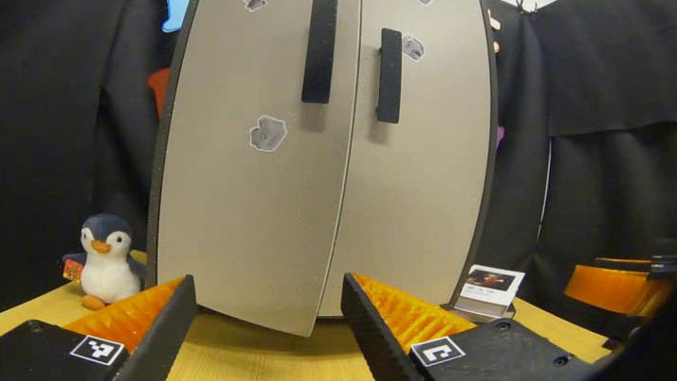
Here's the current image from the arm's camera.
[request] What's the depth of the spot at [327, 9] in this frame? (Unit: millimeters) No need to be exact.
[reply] 292 mm
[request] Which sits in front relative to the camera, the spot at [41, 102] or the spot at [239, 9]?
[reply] The spot at [239, 9]
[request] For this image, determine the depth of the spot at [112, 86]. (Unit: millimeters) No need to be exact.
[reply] 847 mm
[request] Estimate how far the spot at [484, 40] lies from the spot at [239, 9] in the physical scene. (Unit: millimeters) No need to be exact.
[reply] 387 mm
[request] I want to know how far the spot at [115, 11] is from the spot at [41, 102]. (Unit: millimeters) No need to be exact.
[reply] 560 mm
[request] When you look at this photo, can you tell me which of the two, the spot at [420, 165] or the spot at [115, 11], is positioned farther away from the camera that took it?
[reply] The spot at [115, 11]
